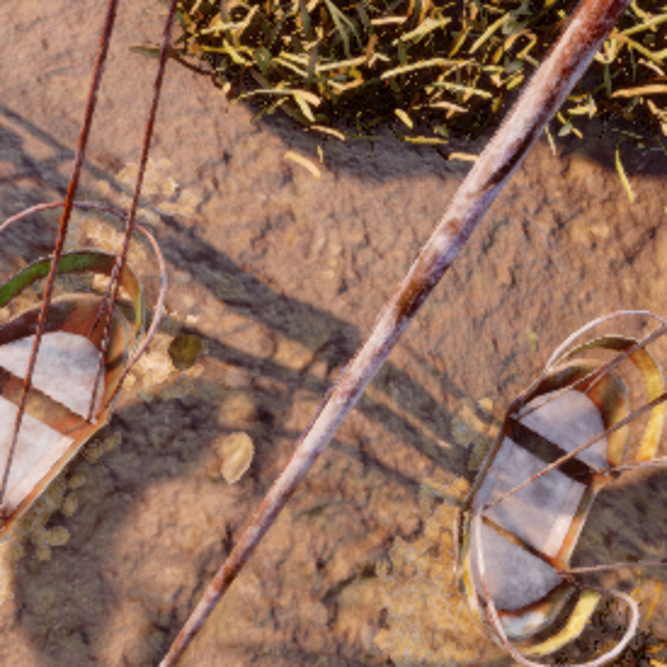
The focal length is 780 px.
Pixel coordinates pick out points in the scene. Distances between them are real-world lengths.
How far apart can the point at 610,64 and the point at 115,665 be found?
6.74m

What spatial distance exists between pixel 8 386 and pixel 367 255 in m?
3.04

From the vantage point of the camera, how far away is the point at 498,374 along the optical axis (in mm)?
7185

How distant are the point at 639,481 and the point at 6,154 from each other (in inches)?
250

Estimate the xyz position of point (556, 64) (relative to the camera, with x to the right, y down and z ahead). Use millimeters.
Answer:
(481, -579, 1584)

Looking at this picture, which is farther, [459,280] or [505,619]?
[459,280]

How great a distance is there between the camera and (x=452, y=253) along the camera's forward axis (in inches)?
79.8

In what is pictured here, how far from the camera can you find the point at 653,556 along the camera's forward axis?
6722 millimetres

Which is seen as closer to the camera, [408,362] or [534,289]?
[408,362]

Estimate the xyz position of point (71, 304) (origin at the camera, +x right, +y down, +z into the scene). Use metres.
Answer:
(-1.86, -0.24, 5.76)

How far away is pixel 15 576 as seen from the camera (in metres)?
5.61

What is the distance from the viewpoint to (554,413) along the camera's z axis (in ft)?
20.5

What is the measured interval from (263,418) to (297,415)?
266 millimetres

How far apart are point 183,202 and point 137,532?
2.74 m

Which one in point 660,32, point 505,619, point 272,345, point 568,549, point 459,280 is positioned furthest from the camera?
point 660,32

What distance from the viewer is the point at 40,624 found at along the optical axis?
539 cm

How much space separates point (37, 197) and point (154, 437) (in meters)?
2.23

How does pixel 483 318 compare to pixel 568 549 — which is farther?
pixel 483 318

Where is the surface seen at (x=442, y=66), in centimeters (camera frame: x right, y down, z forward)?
(110, -265, 739)

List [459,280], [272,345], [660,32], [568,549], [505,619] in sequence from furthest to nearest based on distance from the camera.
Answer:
[660,32] → [459,280] → [272,345] → [568,549] → [505,619]

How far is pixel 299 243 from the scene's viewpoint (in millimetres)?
6921

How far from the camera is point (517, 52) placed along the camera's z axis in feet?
25.7

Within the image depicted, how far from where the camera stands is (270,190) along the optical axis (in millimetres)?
7006
